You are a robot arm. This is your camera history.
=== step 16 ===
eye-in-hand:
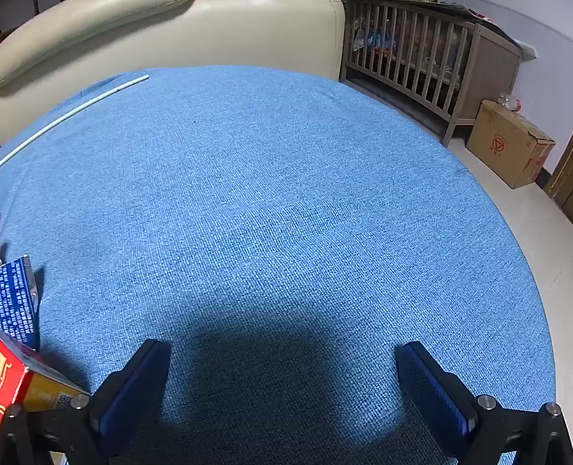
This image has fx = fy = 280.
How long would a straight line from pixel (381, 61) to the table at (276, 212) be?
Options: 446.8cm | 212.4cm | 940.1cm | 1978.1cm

212.4cm

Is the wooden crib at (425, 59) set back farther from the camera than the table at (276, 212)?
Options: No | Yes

Yes

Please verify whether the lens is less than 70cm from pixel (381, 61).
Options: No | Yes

No

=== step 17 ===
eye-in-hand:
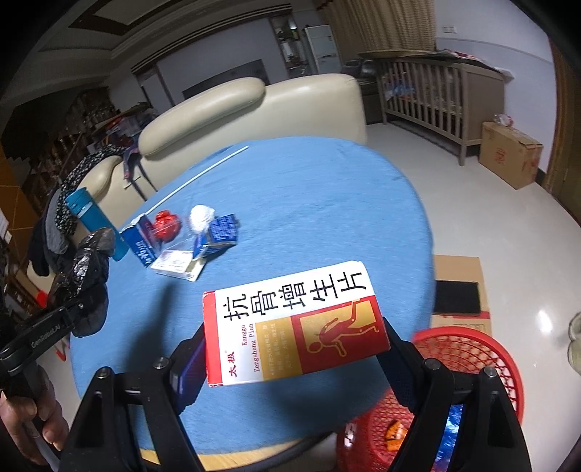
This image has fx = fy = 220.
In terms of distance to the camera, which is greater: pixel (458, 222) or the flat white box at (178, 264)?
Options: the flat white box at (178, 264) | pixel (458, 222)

pixel (458, 222)

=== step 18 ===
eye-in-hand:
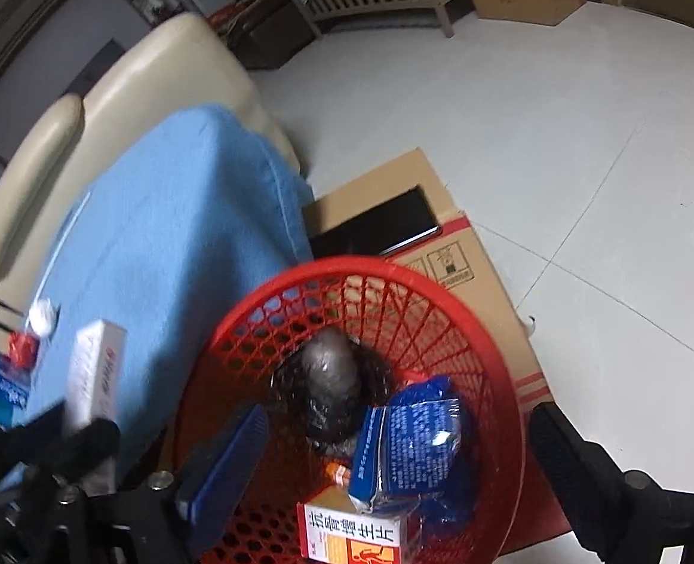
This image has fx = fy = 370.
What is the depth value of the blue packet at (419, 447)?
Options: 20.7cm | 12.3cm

20.7cm

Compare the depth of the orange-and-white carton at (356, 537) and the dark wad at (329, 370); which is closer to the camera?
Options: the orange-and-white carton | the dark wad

the orange-and-white carton

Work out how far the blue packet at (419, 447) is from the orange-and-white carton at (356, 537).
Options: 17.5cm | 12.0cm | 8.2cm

8.2cm

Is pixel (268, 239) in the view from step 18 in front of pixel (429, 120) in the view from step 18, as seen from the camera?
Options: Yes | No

Yes

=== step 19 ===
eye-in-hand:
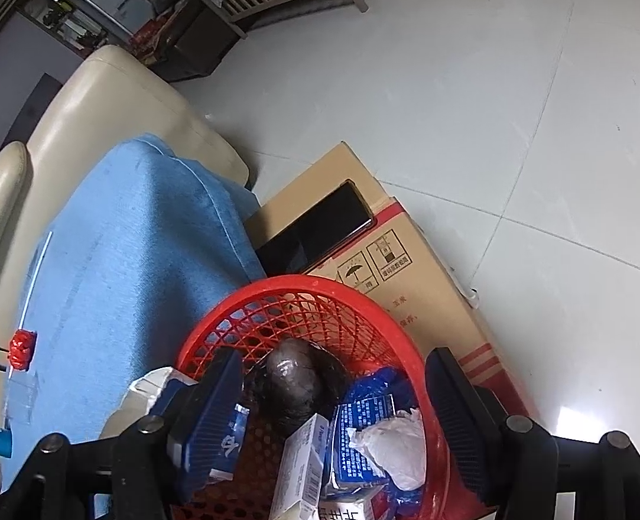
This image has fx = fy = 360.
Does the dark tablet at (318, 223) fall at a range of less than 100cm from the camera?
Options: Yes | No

Yes

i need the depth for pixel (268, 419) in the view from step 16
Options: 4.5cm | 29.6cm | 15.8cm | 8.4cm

8.4cm

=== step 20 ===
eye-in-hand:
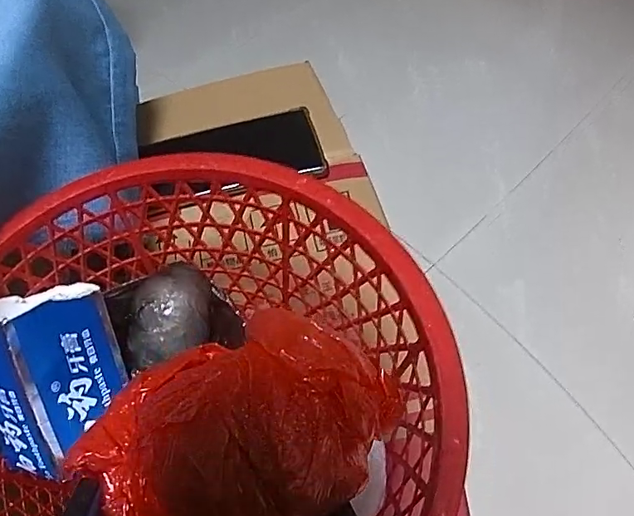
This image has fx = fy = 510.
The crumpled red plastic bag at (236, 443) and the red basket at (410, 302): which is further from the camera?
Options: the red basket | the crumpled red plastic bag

the red basket

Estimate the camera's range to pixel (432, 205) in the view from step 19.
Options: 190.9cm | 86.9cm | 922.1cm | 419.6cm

86.9cm

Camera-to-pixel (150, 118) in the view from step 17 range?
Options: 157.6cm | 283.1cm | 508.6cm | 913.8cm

283.1cm

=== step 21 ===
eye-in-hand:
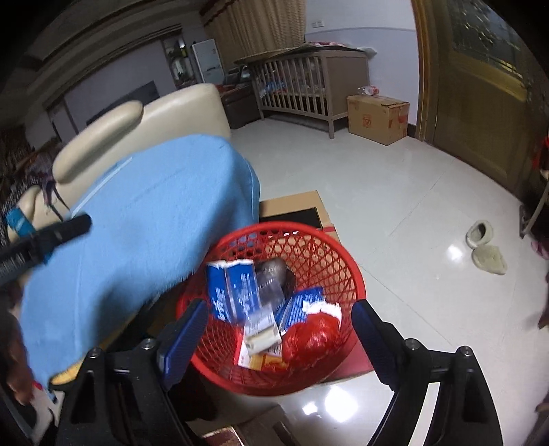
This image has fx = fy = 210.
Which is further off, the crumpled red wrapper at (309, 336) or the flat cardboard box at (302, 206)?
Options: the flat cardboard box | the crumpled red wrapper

the flat cardboard box

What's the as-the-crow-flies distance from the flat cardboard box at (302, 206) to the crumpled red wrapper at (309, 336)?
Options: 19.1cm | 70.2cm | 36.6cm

36.6cm

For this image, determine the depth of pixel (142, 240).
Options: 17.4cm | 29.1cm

29.1cm

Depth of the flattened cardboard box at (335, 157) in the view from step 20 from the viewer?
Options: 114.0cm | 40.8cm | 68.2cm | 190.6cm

40.8cm

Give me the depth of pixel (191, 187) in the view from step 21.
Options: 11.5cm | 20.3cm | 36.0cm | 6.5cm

36.0cm

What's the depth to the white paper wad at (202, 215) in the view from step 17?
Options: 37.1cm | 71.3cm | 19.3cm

37.1cm

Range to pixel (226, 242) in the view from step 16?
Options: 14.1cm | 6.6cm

14.1cm

